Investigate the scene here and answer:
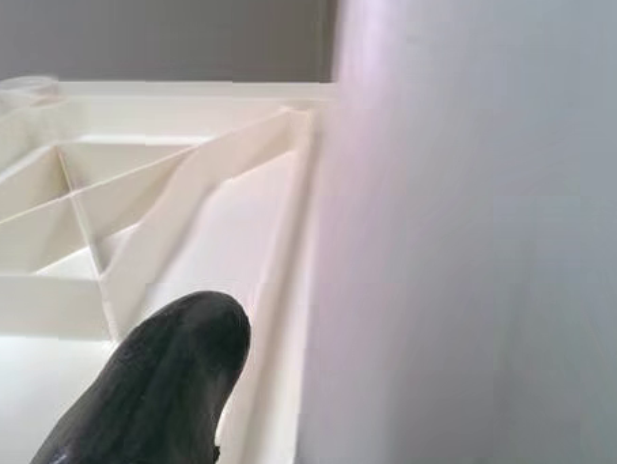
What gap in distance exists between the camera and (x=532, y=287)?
0.063m

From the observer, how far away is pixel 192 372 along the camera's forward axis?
73mm

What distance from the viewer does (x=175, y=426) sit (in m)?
0.065

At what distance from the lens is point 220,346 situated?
85 millimetres

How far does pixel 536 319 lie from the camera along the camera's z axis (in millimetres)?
65

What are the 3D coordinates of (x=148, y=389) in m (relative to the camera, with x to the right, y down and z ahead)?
(-0.019, 0.019, 0.066)

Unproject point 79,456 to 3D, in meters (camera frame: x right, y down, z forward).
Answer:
(-0.025, 0.024, 0.059)

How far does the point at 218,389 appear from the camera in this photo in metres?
0.080

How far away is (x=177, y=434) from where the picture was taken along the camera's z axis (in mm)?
65

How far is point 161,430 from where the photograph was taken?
6.3cm

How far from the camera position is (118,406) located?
64 millimetres

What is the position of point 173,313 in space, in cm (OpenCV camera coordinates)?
(-2.1, 1.3, 8.7)
